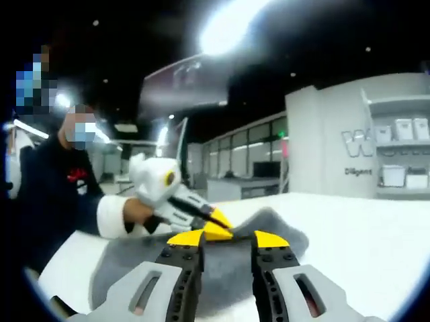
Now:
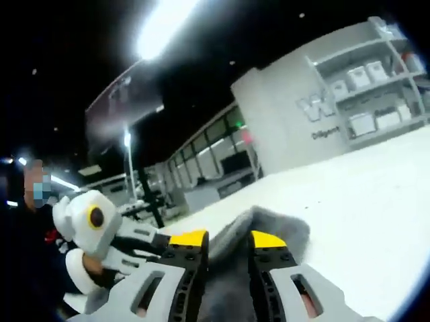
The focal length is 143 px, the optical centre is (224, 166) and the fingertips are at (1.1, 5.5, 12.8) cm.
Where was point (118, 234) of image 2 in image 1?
[174, 195]
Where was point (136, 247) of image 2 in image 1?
[185, 208]
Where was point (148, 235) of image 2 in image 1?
[199, 203]
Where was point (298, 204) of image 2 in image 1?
[309, 225]
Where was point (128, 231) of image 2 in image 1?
[183, 195]
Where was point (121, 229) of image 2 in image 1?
[178, 192]
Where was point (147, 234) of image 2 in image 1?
[198, 202]
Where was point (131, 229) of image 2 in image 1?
[185, 194]
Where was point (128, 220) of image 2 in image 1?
[184, 188]
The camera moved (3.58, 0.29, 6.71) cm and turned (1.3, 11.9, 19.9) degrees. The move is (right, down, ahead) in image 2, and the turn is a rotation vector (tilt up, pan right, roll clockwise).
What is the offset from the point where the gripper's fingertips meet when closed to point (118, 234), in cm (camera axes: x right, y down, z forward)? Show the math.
Same point in image 1: (174, 195)
Lens distortion: too large to triangulate
Depth by eye ≈ 13.3 cm
Right of the camera ≈ -14.0 cm
Down from the camera ≈ 9.0 cm
From the fingertips = (right, down, depth) − fingertips = (-14.0, 9.0, 13.3) − (1.1, 5.5, 12.8) = (-15.1, 3.5, 0.5) cm
Between the fingers? no
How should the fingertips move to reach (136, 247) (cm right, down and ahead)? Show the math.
Same point in image 1: (185, 208)
Lens distortion: too large to triangulate
Depth by eye ≈ 14.3 cm
Right of the camera ≈ -12.0 cm
Down from the camera ≈ 11.0 cm
From the fingertips = (right, down, depth) − fingertips = (-12.0, 11.0, 14.3) − (1.1, 5.5, 12.8) = (-13.1, 5.5, 1.5) cm
Between the fingers? no
